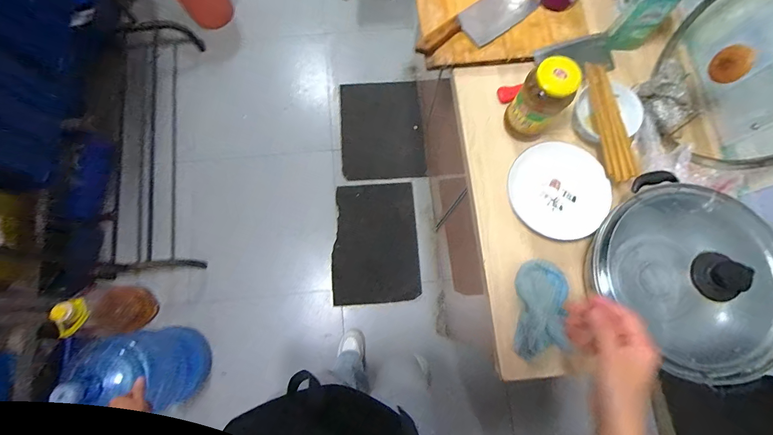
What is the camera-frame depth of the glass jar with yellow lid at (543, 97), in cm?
63.8
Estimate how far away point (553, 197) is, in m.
0.66
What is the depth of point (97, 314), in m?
1.09
